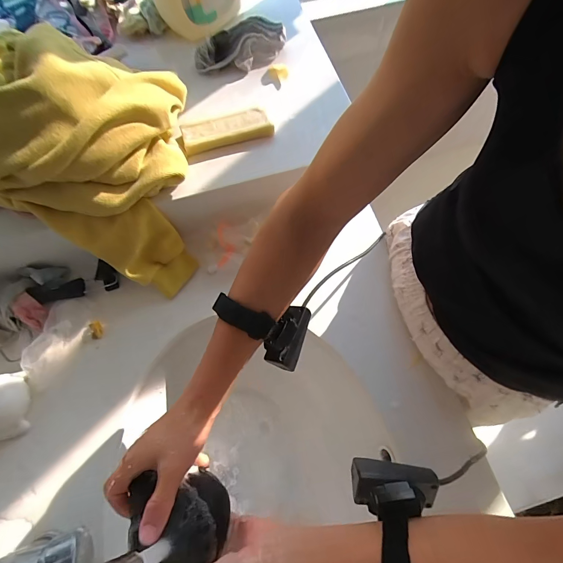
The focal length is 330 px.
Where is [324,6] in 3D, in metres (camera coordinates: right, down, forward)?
(0.121, -0.784, 0.935)

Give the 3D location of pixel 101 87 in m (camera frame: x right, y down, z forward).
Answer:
(-0.205, -0.220, 0.373)

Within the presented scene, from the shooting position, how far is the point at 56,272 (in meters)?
0.499

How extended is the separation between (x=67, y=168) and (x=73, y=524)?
0.417 m

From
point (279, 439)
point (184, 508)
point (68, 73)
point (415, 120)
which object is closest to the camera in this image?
point (415, 120)

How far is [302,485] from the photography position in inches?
18.40

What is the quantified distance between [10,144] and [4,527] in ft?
1.451

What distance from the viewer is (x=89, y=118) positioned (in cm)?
35.3

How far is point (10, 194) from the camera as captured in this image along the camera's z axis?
1.271 feet

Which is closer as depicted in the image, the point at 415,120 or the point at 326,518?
the point at 415,120

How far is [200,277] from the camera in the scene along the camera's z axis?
0.505 meters

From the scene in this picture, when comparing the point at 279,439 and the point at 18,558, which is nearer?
the point at 18,558

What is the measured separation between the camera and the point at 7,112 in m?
0.339

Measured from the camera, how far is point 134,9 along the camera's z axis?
600mm

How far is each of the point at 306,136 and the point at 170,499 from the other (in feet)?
1.562

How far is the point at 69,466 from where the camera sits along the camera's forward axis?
411 millimetres

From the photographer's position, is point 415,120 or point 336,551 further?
point 336,551

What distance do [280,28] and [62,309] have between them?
557 millimetres

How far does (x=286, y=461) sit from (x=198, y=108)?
1.822ft

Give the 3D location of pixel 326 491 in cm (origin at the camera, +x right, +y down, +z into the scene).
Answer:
(6.3, 29.5, 45.9)

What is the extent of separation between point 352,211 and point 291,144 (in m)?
0.233

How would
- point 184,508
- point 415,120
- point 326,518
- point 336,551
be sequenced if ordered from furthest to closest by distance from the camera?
point 326,518, point 184,508, point 336,551, point 415,120

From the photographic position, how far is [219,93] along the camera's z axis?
53.0 centimetres
